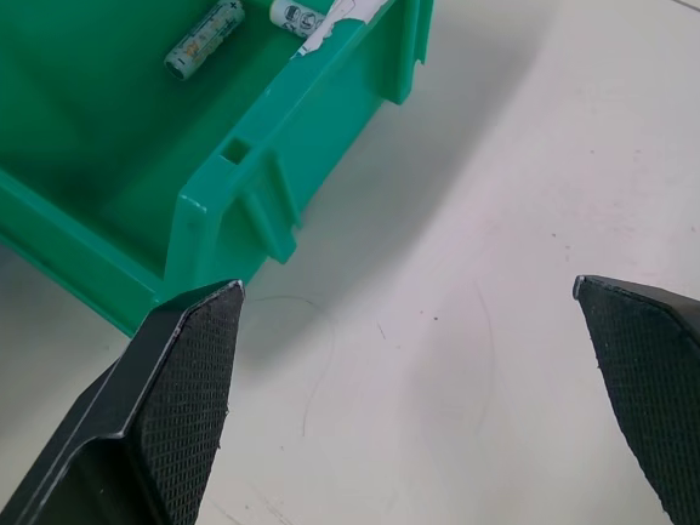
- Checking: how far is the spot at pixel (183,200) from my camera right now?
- 129 mm
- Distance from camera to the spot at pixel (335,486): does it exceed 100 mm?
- yes
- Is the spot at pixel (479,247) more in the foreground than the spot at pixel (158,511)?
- no
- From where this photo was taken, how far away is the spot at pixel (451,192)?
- 213 mm
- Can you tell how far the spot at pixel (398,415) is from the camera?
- 179 mm
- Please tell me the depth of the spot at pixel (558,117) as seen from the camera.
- 226 mm
